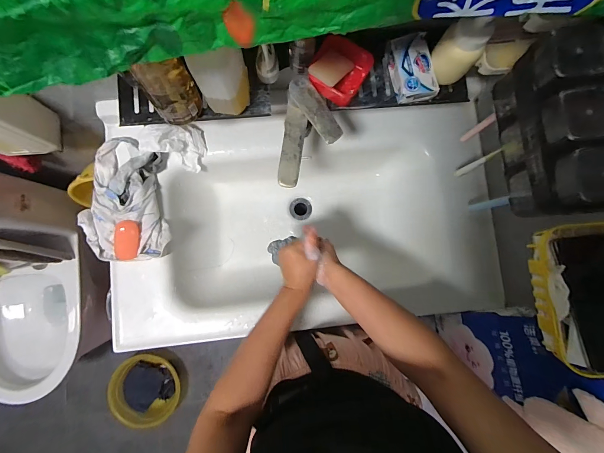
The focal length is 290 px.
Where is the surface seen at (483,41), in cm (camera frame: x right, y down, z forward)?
(25.5, -26.0, 41.0)

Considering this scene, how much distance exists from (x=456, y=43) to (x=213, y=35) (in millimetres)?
363

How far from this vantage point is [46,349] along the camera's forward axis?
3.415 ft

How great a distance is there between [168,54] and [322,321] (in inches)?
20.71

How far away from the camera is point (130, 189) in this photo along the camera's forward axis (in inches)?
22.14

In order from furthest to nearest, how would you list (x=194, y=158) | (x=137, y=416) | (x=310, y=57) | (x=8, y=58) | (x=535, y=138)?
(x=137, y=416), (x=194, y=158), (x=310, y=57), (x=535, y=138), (x=8, y=58)

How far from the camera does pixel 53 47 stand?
0.765 feet

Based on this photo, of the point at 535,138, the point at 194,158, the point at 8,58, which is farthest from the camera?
the point at 194,158

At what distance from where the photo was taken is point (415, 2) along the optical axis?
0.803 feet

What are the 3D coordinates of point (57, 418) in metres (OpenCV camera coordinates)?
(-1.027, 0.806, 1.224)

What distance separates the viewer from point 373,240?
742mm

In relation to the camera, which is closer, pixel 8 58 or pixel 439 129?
pixel 8 58

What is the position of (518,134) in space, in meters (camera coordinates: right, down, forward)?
(0.290, -0.123, 0.391)

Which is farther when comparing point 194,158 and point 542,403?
point 194,158

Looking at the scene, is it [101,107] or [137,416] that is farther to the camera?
[137,416]

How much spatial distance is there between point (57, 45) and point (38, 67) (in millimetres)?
29

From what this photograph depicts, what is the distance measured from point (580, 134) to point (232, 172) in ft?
2.012

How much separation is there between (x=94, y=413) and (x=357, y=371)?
1413 mm

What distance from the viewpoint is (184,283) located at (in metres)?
0.632

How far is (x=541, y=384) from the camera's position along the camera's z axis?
0.488 meters

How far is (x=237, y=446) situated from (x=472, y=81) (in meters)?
0.787

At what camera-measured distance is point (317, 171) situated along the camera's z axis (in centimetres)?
75.5

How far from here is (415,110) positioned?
0.644 metres
